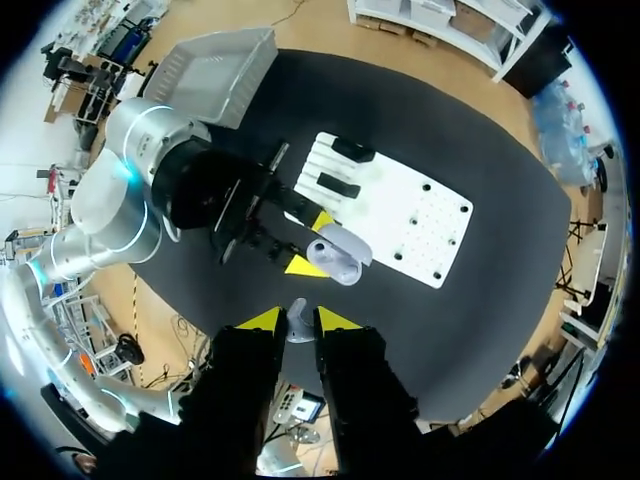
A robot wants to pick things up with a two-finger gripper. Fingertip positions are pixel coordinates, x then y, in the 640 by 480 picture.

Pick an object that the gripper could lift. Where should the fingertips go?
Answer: [[347, 167], [358, 141]]

